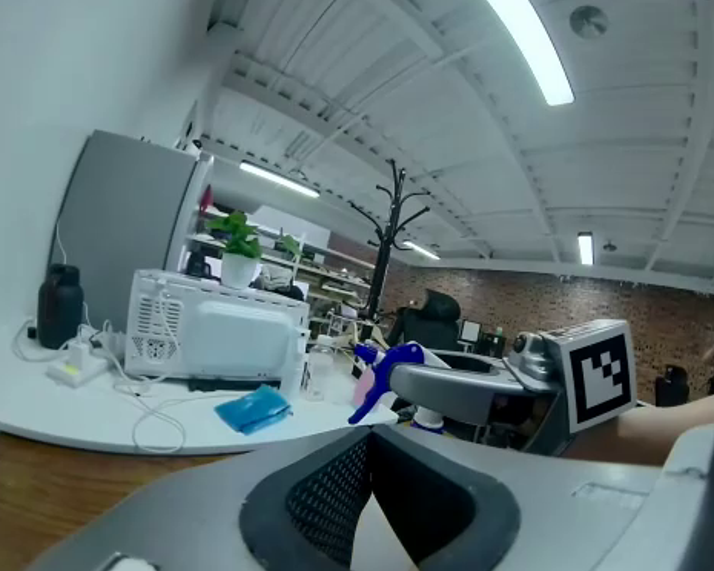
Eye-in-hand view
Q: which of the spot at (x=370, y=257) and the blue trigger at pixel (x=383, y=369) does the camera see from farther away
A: The spot at (x=370, y=257).
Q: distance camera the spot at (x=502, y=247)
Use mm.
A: 3995 mm.
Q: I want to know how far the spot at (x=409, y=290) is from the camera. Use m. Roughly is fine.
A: 5.08 m.
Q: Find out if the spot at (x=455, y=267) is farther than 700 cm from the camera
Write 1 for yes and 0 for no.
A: 0
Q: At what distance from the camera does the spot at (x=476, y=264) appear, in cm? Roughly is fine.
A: 429 cm.
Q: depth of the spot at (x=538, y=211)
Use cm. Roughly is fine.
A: 235 cm.
